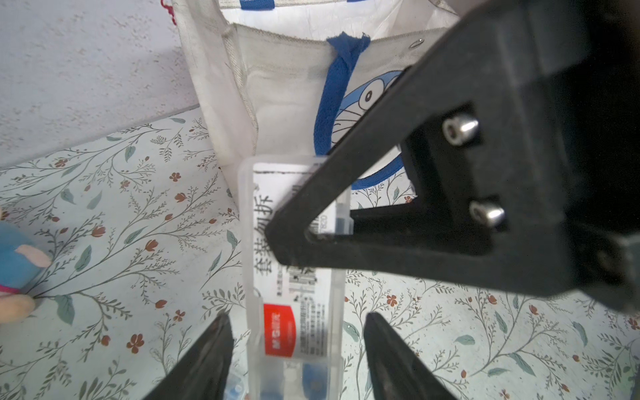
[request] Moving left or right — which one takes the gripper away from the canvas bag at (x=261, y=57)?
[reply] Right
[request] Which is it in the photo: is the paper barcode label at (x=294, y=289) up or down from the canvas bag at (x=261, y=57)?
[reply] Down
[request] Does forward motion of 40 millimeters put the gripper's fingertips on the near side of the point level with the canvas bag at (x=261, y=57)?
[reply] Yes
